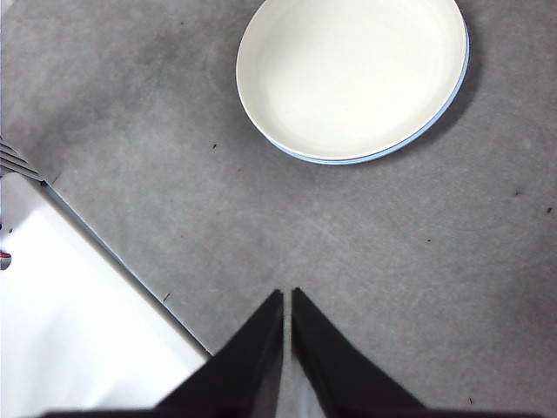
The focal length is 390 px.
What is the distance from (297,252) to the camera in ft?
1.13

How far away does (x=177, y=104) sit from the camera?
17.37 inches

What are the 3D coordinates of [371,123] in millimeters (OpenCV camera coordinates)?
(76, -75, 348)

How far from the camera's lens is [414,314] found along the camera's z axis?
0.30 metres

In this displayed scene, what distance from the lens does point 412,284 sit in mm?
305

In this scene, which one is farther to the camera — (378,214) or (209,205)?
(209,205)

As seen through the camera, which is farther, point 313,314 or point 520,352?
point 520,352

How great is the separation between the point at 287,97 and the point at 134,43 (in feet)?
0.79

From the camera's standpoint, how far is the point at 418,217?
1.044ft

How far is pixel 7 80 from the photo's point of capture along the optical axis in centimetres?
56.2

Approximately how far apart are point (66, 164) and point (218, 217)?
0.737 ft

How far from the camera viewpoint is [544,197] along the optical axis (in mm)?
292

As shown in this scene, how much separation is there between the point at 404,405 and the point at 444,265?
0.26 meters

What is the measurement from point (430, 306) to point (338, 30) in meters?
0.27

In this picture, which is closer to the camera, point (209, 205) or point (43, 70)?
point (209, 205)

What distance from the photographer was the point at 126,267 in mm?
400

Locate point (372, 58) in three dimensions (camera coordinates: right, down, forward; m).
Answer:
(0.081, -0.139, 0.368)
